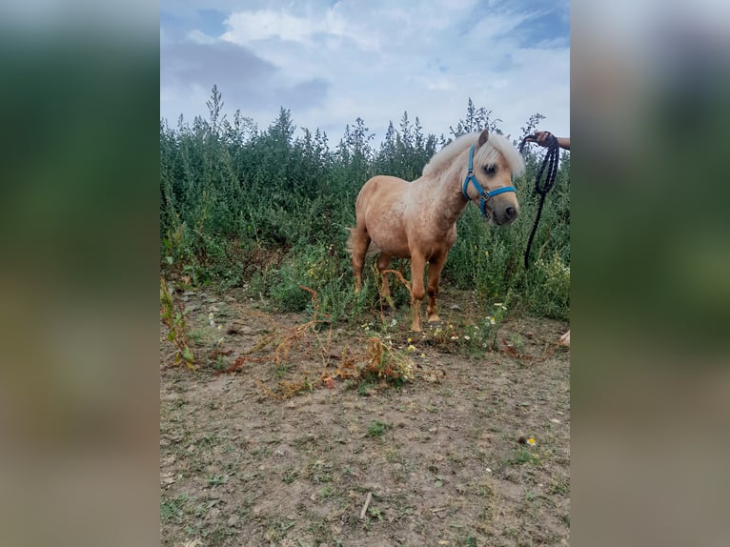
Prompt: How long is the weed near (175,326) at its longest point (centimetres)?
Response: It measures roughly 42 cm.

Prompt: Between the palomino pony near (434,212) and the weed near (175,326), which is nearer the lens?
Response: The nearer one is the weed.

